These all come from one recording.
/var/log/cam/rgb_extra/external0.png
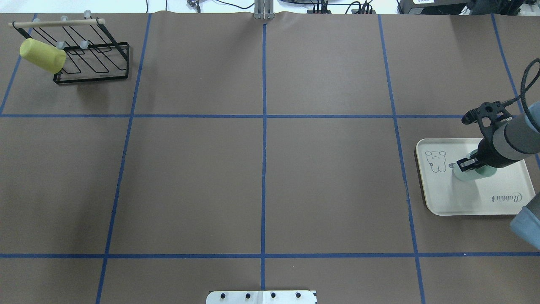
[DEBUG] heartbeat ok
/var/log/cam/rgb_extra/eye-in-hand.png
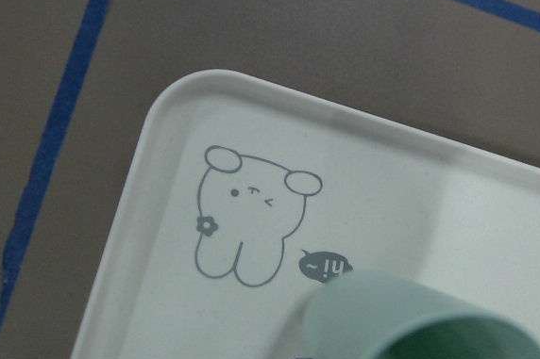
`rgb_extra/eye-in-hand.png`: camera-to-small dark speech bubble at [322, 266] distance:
21.2 cm
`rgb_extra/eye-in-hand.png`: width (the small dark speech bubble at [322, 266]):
1.5 cm
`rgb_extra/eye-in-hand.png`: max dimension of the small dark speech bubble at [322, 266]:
2.6 cm
